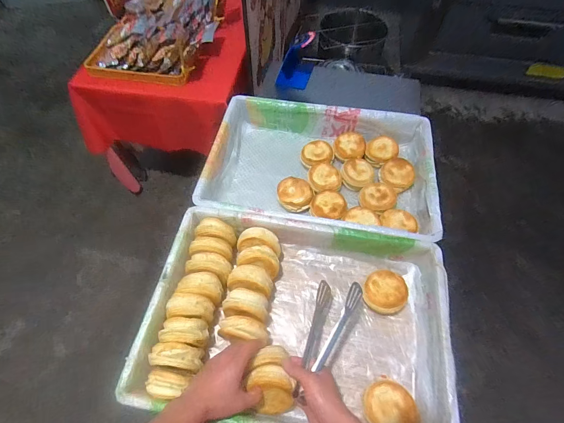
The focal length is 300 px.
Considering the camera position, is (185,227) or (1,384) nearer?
(185,227)

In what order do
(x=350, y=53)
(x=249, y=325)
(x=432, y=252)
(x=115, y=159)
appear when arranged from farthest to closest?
(x=350, y=53) > (x=115, y=159) > (x=432, y=252) > (x=249, y=325)

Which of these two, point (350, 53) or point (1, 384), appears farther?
point (350, 53)

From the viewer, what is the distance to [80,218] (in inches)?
69.18

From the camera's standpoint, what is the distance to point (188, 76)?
4.176ft

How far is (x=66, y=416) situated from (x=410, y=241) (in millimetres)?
1743

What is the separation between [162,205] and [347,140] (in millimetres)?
1416

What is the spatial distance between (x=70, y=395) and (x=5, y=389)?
0.906 ft

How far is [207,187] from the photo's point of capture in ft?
2.592

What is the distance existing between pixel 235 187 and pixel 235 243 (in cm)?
21.8

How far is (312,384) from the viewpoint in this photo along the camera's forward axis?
1.618 ft

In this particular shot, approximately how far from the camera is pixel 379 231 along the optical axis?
0.690 metres

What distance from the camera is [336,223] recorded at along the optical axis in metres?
0.709

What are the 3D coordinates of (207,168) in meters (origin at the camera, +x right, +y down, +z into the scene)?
(-0.196, -0.114, 0.796)

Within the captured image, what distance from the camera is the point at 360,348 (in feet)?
2.196

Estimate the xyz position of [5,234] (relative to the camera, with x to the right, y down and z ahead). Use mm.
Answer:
(-1717, 142, 1871)

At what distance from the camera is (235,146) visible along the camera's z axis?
949 millimetres

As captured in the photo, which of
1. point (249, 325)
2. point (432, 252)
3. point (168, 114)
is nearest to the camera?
point (249, 325)

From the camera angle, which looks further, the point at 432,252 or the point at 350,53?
the point at 350,53

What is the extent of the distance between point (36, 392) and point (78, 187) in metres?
1.089

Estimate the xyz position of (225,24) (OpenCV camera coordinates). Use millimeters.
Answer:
(-293, -966, 1553)

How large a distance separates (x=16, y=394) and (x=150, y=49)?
1677mm

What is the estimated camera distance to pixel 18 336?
4.815 ft
